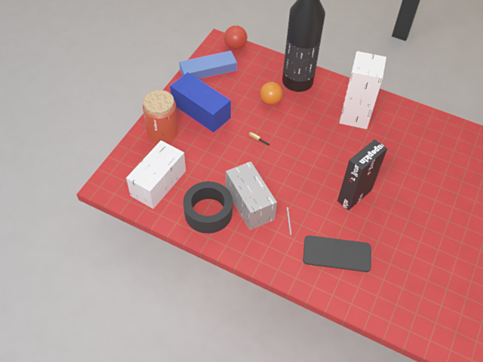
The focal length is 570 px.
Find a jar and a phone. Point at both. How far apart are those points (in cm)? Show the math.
Jar: pixel (160, 116), depth ≈ 136.5 cm
Phone: pixel (337, 253), depth ≈ 126.6 cm
Gap across the image ≈ 51.7 cm
Depth gap = 136.5 − 126.6 = 9.9 cm
Straight-line distance = √(gap across the image² + depth gap²) = √(51.7² + 9.9²) = 52.6 cm
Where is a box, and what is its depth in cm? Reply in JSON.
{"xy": [361, 174], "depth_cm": 123.0}
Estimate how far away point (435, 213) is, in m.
1.344
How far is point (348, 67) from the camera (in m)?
2.942
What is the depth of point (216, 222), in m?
1.267
